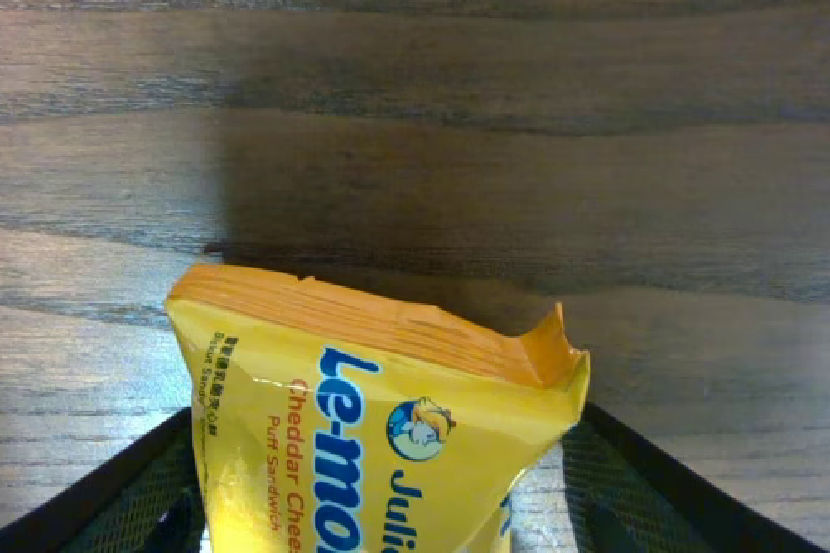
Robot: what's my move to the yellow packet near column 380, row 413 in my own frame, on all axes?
Approximately 0.0cm to the right, 2.2cm up and 1.6cm back.

